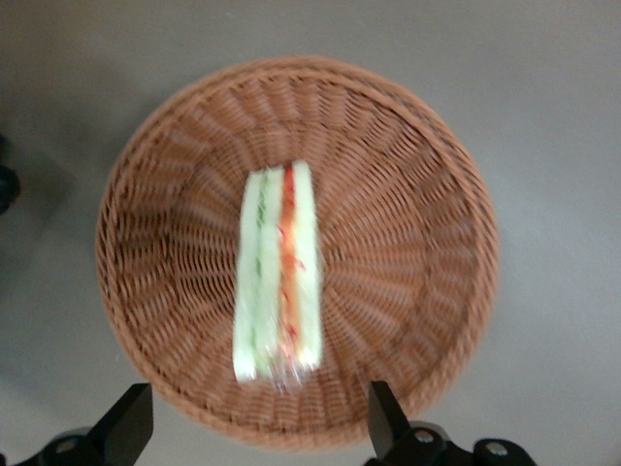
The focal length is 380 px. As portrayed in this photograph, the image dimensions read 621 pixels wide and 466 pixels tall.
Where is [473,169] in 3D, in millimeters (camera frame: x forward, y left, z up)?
(253, -108, 46)

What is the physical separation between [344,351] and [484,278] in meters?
0.133

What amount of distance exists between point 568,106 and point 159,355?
0.383 m

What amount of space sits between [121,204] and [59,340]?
0.174m

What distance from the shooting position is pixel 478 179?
0.833 ft

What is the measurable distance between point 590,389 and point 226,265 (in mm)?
341

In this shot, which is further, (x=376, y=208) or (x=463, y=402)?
(x=463, y=402)

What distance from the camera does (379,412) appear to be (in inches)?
5.00

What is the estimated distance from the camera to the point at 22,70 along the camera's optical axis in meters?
0.312

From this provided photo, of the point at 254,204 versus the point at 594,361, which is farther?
the point at 594,361

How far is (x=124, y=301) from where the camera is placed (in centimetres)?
29.1

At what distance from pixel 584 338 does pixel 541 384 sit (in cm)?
5.5

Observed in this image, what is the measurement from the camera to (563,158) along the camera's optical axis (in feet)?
0.995

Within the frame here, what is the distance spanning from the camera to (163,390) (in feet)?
0.975

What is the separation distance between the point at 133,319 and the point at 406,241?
227mm

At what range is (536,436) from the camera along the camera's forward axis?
346 millimetres

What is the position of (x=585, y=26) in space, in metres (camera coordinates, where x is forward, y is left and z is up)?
(0.287, -0.208, 0.161)

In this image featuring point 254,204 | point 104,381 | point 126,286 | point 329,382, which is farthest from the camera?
point 104,381

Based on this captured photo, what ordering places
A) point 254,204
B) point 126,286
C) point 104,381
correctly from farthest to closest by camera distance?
point 104,381 > point 126,286 > point 254,204

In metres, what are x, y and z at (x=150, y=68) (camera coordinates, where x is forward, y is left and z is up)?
(0.306, 0.133, 0.139)

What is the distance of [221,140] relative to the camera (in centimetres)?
29.3

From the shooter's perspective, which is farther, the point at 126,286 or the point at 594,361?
the point at 594,361

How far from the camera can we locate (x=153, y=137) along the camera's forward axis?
0.851 feet
